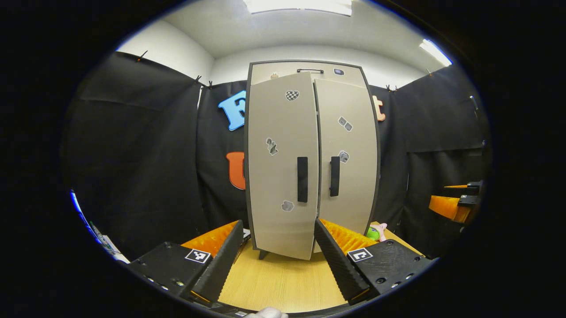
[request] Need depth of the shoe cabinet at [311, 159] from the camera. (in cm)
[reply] 41.3 centimeters.
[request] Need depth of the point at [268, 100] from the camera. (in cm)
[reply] 45.0 centimeters.
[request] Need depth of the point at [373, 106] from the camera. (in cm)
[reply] 44.4 centimeters.
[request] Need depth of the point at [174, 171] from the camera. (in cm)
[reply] 80.9 centimeters.
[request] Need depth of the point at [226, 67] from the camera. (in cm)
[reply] 129.8 centimeters.
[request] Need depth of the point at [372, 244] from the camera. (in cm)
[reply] 7.7 centimeters.
